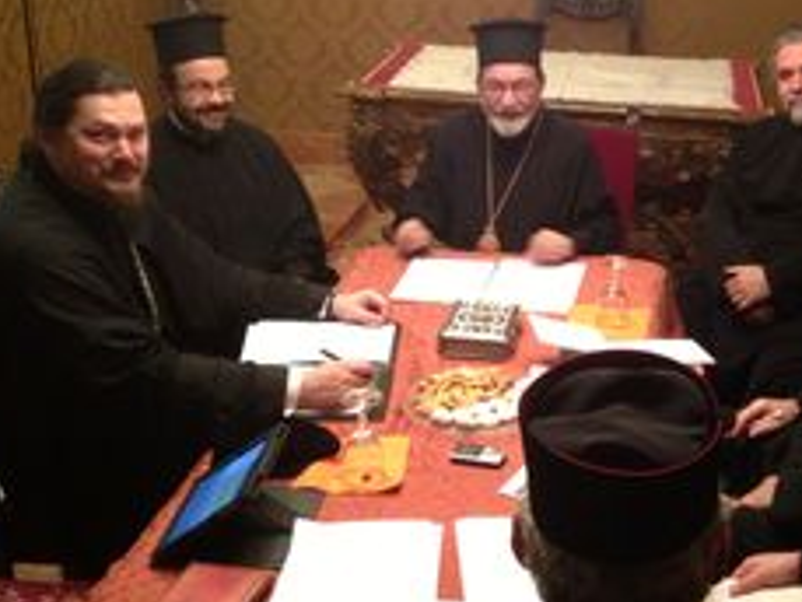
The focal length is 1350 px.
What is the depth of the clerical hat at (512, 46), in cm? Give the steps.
Endpoints: (469, 29), (545, 29)
Physical span ≈ 19.9 cm
Apparent span = 545 − 469 = 76 px
Depth = focal length × physical span ÷ apparent span = 1350 × 19.9 ÷ 76 = 353.5 cm
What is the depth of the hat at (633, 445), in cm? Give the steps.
Endpoints: (623, 351), (623, 564)
Physical span ≈ 20.6 cm
Apparent span = 564 − 351 = 213 px
Depth = focal length × physical span ÷ apparent span = 1350 × 20.6 ÷ 213 = 130.6 cm
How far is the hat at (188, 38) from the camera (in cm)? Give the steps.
Endpoints: (152, 43), (225, 26)
Physical span ≈ 19.0 cm
Apparent span = √((225 − 152)² + (43 − 26)²) = 75 px
Depth = focal length × physical span ÷ apparent span = 1350 × 19.0 ÷ 75 = 342.0 cm
